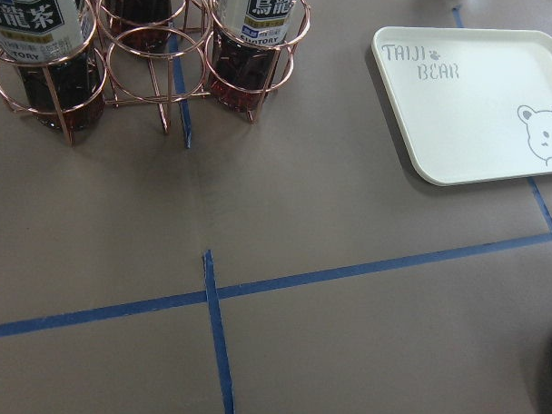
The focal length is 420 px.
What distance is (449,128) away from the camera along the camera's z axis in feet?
1.66

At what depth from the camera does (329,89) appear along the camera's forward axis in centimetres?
48.9

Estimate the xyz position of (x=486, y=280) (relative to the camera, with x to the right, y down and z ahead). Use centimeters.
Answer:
(22.0, 7.7, 44.1)

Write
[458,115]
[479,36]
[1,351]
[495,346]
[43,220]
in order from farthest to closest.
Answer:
[479,36], [458,115], [495,346], [43,220], [1,351]

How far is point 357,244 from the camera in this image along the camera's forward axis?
421mm

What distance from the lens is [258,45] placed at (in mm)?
366

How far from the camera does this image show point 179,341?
34.9 cm

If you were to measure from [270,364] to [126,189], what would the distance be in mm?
202

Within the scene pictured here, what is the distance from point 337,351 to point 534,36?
54.3cm

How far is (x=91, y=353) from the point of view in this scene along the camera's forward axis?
33.1cm

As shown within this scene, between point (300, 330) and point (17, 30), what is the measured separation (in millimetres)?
312

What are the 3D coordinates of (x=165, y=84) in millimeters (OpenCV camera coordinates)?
(-114, -126, 438)

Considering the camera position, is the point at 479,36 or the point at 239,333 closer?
the point at 239,333

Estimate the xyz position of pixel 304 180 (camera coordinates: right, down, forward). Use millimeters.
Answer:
(29, -28, 435)

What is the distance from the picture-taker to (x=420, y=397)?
377 millimetres

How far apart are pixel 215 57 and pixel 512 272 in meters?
0.38

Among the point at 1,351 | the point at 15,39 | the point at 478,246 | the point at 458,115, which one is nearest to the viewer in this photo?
the point at 15,39

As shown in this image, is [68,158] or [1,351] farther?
[68,158]

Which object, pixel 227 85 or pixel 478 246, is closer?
pixel 227 85

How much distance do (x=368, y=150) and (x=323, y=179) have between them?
2.71 inches

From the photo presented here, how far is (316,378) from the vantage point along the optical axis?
1.189 ft

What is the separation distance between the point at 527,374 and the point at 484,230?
0.15m

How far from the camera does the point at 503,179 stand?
1.616ft
